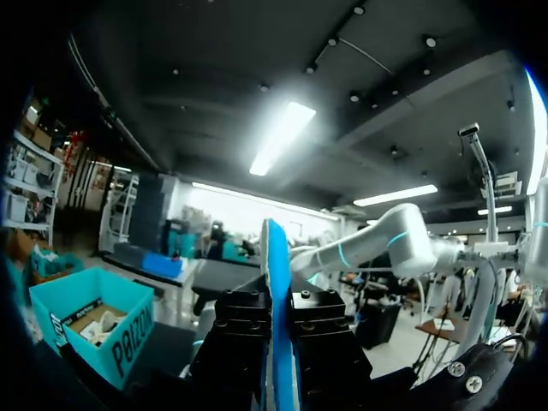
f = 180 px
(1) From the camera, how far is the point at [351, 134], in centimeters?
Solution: It's 213.7 cm away.
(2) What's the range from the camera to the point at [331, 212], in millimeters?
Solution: That's 5265 mm.
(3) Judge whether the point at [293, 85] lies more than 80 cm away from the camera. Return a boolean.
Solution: True
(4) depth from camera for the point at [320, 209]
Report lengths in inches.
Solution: It's roughly 200.2 in from the lens.
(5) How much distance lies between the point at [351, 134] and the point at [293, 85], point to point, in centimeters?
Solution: I get 99.7 cm.
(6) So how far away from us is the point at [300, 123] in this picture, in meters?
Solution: Depth: 1.900 m.
